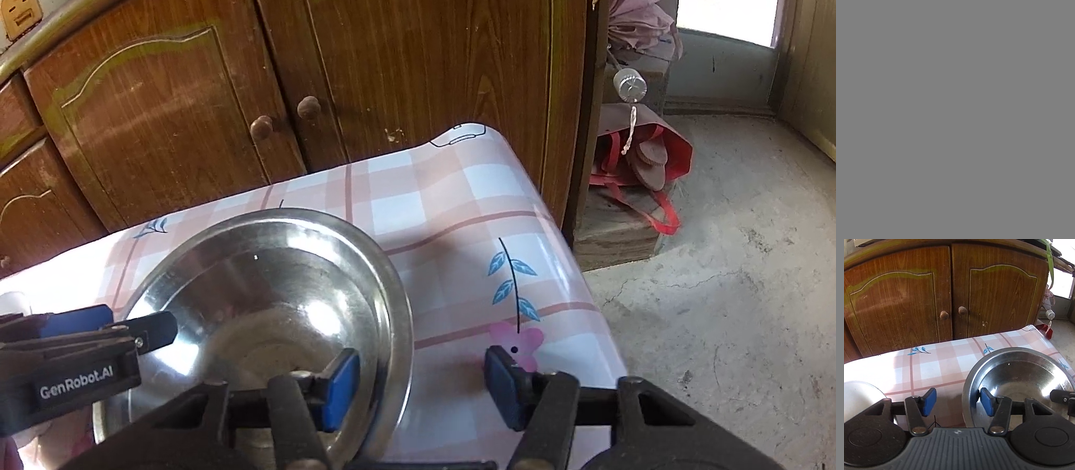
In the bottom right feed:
The Euclidean distance from the brown wooden cabinet at (941, 292) to the wide steel bowl at (1022, 374) measures 30.7 cm.
The estimated depth of the point at (1068, 394) from the camera is 11.3 cm.
The table at (941, 363) and the point at (1035, 416) are 18.4 cm apart.
Subtracting the depth of the wide steel bowl at (1022, 374) from that of the brown wooden cabinet at (941, 292) gives 17.0 cm.
The z-distance from the camera to the point at (1037, 299) is 43.7 cm.
The camera is separated from the table at (941, 363) by 23.0 cm.
The estimated depth of the point at (1035, 416) from the camera is 6.3 cm.
